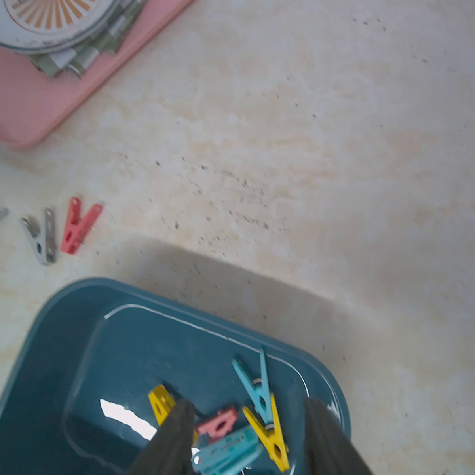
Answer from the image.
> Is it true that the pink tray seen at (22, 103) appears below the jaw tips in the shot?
Nope.
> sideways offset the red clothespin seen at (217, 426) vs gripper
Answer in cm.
Approximately 3 centimetres to the left.
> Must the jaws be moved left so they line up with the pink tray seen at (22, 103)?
yep
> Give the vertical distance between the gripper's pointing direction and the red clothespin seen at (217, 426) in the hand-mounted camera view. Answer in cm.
Just 14 centimetres down.
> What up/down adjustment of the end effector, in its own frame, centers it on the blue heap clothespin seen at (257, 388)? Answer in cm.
Move 12 centimetres down.
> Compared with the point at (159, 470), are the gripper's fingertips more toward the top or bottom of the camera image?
The gripper's fingertips are closer to the top edge than the point at (159, 470).
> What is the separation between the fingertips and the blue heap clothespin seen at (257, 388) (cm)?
Approximately 15 centimetres.
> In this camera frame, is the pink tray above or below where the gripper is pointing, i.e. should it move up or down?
Up, in the camera frame.
